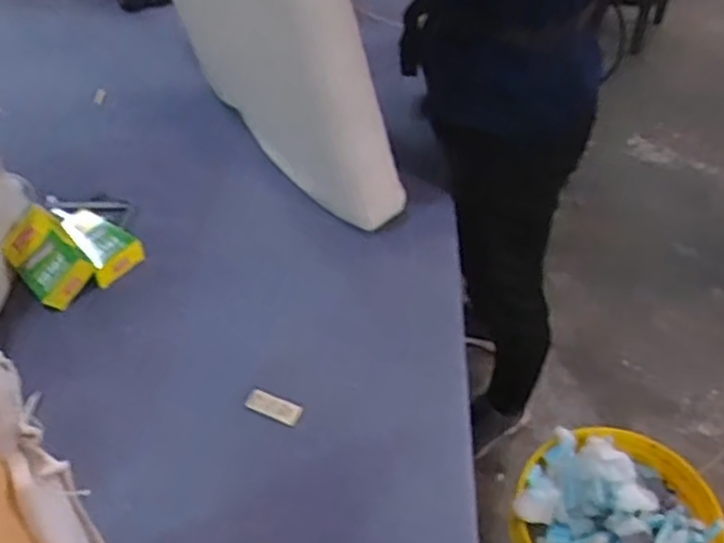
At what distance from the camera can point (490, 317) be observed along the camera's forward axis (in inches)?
51.65

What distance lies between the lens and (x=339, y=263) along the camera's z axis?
0.956 meters

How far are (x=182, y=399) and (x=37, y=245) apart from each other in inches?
12.17

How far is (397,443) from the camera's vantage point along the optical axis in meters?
0.821

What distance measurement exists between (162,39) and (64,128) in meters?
0.291

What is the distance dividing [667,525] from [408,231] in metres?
0.633

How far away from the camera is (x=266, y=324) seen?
892mm

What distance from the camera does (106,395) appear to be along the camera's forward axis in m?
0.818

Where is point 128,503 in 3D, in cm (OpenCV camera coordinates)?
(-23.1, 23.0, 72.4)

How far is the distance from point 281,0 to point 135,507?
22.14 inches

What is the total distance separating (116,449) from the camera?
29.99 inches

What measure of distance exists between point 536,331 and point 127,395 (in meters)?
0.778

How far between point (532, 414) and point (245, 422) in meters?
1.047

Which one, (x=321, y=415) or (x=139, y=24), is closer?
(x=321, y=415)

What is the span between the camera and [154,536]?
70.8 cm

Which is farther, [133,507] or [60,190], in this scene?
[60,190]

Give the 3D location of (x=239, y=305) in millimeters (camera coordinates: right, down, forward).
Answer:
(-154, 43, 918)

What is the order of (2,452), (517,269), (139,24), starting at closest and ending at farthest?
(2,452) < (517,269) < (139,24)

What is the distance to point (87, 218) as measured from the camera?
1.006 metres

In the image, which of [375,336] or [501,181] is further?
[501,181]

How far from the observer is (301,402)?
832 mm

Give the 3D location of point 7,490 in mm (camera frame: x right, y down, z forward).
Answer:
(-191, 118, 395)

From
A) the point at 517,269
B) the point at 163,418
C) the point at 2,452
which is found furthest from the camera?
the point at 517,269
